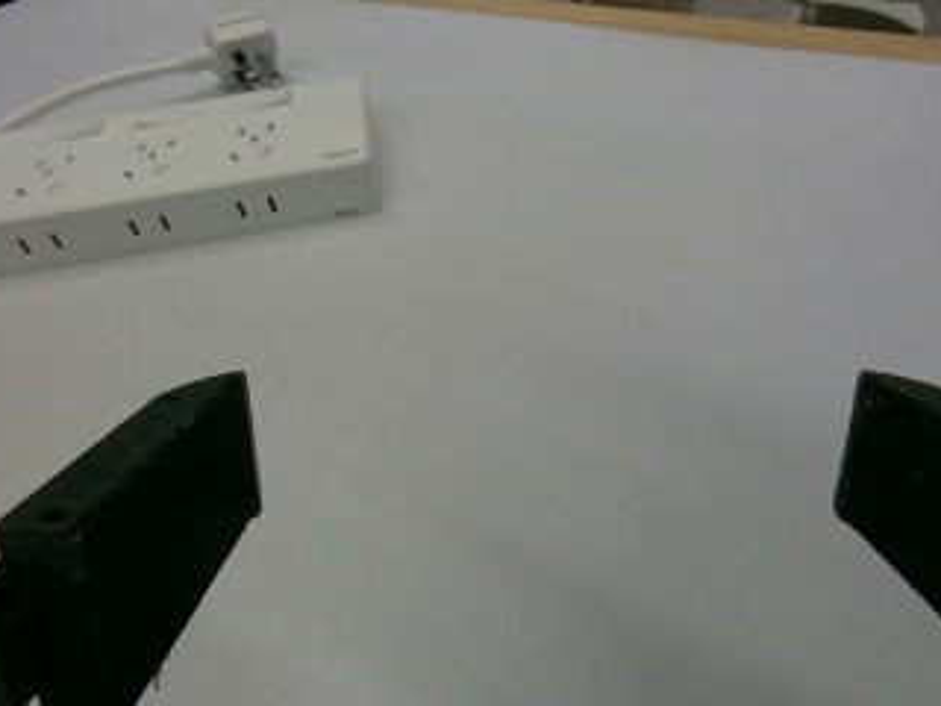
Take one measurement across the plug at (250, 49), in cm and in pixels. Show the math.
Real span ≈ 3.5 cm
Edges: (212, 58), (275, 44)
Span in the image = √((275 − 212)² + (58 − 44)²) = 65 px
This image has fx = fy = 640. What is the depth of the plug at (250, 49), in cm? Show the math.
Depth = focal length × real span / span in the image = 640 × 3.5 / 65 = 34.5 cm
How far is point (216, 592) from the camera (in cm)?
15.7
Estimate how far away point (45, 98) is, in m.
0.37
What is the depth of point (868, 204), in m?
0.24
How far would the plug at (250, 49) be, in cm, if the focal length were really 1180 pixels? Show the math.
Depth = focal length × real span / span in the image = 1180 × 3.5 / 65 = 63.5 cm
